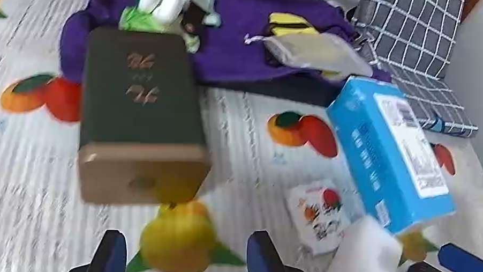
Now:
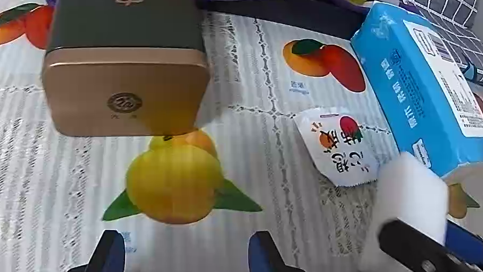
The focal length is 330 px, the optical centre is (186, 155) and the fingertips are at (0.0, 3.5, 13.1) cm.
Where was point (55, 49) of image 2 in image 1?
[88, 143]
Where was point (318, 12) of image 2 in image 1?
[299, 85]
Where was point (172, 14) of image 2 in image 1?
[180, 110]
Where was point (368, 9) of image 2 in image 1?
[343, 84]
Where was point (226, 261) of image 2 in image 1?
out of view
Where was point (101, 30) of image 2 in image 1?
[125, 128]
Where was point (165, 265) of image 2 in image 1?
out of view
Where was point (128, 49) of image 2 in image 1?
[148, 147]
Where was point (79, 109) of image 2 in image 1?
[103, 187]
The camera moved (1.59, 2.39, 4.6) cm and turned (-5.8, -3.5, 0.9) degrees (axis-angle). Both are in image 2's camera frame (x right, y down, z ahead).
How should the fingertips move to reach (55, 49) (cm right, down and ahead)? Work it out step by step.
In image 1: (88, 143)
Lens distortion: too large to triangulate
Depth by eye: about 13.6 cm
Right of the camera: about -5.9 cm
Down from the camera: about -4.8 cm
Offset = (right, down, depth) - fingertips = (-5.9, -4.8, 13.6) - (0.0, 3.5, 13.1) = (-5.9, -8.3, 0.5) cm
Between the fingers? no
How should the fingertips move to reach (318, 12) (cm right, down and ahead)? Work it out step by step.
In image 1: (299, 85)
Lens distortion: too large to triangulate
Depth by eye: about 25.4 cm
Right of the camera: about 11.6 cm
Down from the camera: about -12.6 cm
Offset = (right, down, depth) - fingertips = (11.6, -12.6, 25.4) - (0.0, 3.5, 13.1) = (11.6, -16.1, 12.3) cm
Between the fingers? no
